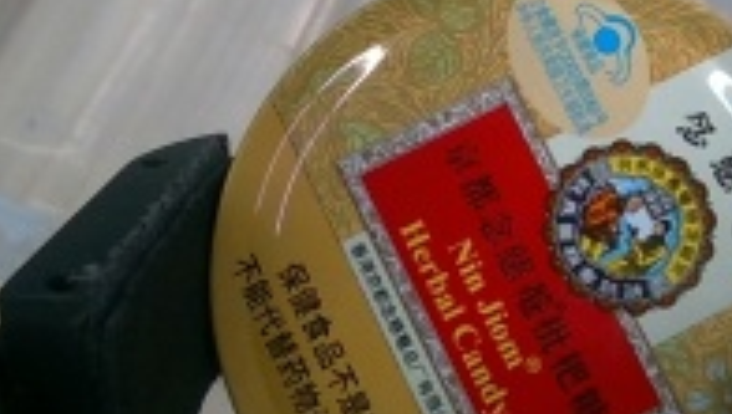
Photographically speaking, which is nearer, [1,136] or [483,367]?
[483,367]

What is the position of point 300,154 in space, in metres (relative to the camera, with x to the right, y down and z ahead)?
(-0.007, -0.006, 0.085)

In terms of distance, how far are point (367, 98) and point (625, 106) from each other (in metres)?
0.027

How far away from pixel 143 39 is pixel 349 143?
0.207 m

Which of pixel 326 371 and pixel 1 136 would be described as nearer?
pixel 326 371

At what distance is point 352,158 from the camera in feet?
0.275

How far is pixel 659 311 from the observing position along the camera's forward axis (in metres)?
0.080

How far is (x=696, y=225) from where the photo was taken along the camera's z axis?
80mm

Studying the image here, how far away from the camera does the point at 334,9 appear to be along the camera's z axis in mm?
267

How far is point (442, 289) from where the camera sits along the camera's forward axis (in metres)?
0.083

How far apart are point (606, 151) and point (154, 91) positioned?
21.1cm

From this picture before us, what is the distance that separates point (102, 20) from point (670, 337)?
24.0cm

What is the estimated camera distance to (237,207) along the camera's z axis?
0.088 meters

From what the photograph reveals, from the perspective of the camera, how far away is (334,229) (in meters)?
0.085

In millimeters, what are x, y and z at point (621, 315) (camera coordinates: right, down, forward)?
(26, 11, 80)

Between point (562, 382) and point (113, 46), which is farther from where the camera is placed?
point (113, 46)

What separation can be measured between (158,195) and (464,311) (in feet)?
0.108

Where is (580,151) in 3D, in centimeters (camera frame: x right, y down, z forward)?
(2.2, -0.6, 8.1)

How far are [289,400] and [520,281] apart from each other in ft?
0.088

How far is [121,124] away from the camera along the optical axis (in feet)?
0.874

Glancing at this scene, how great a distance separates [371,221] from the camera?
0.275ft
